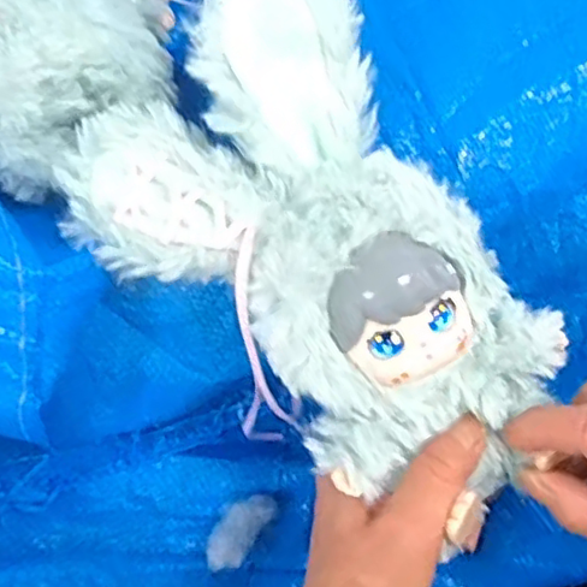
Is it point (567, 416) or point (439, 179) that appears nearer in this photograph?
point (567, 416)

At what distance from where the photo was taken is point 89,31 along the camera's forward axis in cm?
27.5

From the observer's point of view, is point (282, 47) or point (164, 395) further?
point (164, 395)

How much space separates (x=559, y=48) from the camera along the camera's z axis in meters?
0.329

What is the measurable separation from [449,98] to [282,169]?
0.102 metres

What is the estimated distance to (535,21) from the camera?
33.6 centimetres

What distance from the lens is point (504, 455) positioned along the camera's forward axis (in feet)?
0.953

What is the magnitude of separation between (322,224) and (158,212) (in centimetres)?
7.4

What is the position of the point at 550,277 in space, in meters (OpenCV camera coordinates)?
(0.146, -0.009, 0.400)

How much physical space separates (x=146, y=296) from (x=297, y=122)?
108mm

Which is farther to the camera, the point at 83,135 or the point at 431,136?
the point at 431,136

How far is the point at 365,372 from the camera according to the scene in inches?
10.54

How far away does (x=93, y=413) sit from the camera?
365mm

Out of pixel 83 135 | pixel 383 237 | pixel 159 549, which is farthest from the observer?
pixel 159 549

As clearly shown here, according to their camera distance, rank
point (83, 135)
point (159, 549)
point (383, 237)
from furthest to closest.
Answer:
point (159, 549), point (83, 135), point (383, 237)

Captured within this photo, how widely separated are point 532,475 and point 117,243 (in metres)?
0.188

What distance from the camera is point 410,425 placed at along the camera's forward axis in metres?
0.278

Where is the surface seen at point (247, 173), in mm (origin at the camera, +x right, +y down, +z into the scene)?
(-17, -46, 279)

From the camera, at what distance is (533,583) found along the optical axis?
402mm

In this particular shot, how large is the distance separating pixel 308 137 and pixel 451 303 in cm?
8.4

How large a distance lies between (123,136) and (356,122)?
90 mm

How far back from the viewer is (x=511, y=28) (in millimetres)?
335

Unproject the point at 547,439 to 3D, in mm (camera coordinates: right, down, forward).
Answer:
(97, 56, 270)
